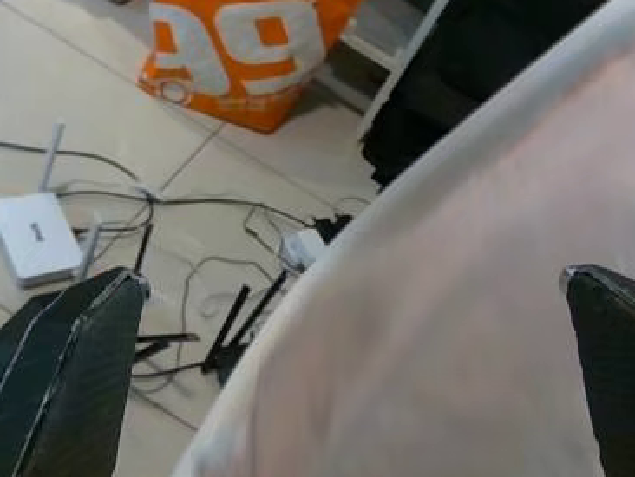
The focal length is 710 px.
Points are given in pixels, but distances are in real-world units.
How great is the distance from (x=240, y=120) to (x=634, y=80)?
969 mm

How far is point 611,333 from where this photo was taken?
10.0 cm

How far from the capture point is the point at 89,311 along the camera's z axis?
94mm

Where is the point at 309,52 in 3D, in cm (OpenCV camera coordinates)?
(-1.5, -35.6, 134.6)

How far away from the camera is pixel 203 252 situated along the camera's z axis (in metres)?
1.19

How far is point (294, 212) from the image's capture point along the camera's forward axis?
1334mm

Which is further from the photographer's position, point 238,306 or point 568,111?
point 238,306

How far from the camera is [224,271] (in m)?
1.18

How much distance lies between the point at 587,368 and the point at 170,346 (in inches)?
39.40

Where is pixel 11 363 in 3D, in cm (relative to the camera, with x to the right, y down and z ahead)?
(-3.5, 1.4, 8.1)

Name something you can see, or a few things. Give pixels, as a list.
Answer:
- pillow (571, 378)

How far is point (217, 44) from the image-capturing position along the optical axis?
1.28 meters

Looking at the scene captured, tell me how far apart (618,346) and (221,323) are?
1.05 m

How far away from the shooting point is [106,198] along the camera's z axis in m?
1.17

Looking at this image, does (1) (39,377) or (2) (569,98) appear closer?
(1) (39,377)

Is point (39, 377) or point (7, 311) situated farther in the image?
point (7, 311)

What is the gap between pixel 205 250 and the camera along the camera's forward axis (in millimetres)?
1193

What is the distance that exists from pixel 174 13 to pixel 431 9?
483 mm
